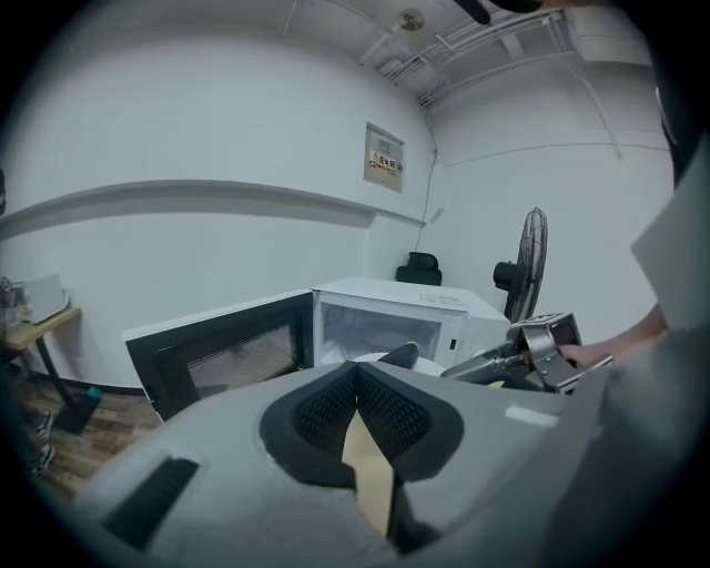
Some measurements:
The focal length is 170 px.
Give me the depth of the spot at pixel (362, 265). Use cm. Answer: About 145.3 cm
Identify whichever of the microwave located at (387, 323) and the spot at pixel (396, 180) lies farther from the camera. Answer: The spot at pixel (396, 180)
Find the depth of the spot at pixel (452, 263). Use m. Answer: About 1.527 m
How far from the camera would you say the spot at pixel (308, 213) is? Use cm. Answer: About 113.3 cm
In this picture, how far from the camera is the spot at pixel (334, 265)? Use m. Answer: About 1.315 m
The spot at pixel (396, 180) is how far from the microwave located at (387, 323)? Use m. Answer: About 1.341 m
